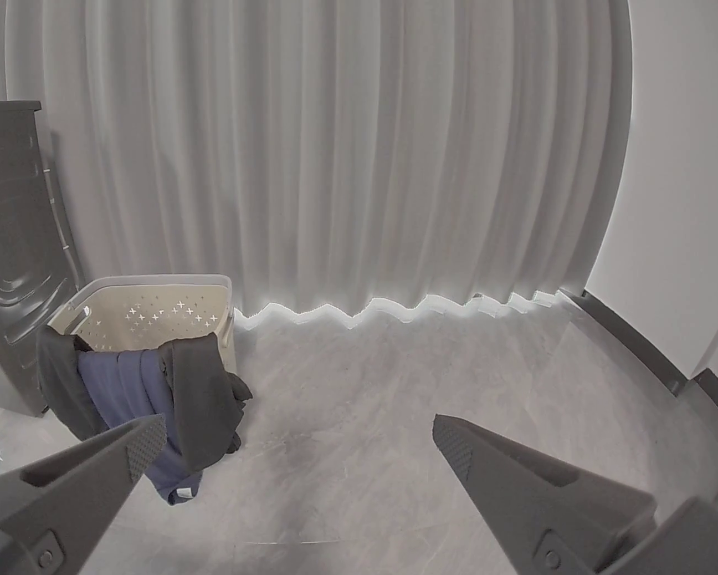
1. Find the depth of point <99, 442>. Answer in a sentence.
I'd say 5.8 centimeters.
2. Depth estimate for point <344, 202>, please. Tell me briefly.
Approximately 92.5 centimeters.
3. What's the difference between how far point <458, 177> is and how far point <193, 286> is from the camera? Tell me briefly.
37.2 centimeters.
4. From the camera's point of view, is point <469, 114> more than 200 centimeters away?
no
5. How far back from the lens is point <187, 504>? Tell me briefly.
Roughly 45.1 centimeters from the viewpoint.
6. How much distance separates the camera from point <92, 140>? Answer in a sentence.
That's 62.4 centimeters.
